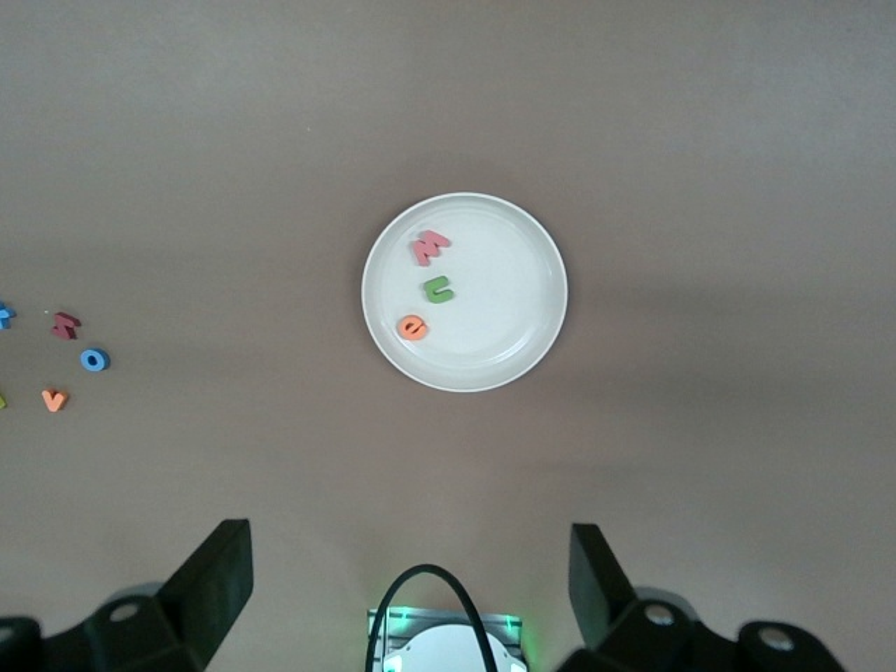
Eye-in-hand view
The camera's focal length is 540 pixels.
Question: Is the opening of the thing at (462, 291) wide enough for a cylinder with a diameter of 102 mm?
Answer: yes

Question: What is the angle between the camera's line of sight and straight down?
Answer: 19°

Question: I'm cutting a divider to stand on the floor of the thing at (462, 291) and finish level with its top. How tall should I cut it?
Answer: 19 mm

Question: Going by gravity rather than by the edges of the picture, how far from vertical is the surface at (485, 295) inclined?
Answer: 88°

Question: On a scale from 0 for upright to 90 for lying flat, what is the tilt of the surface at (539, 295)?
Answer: 67°

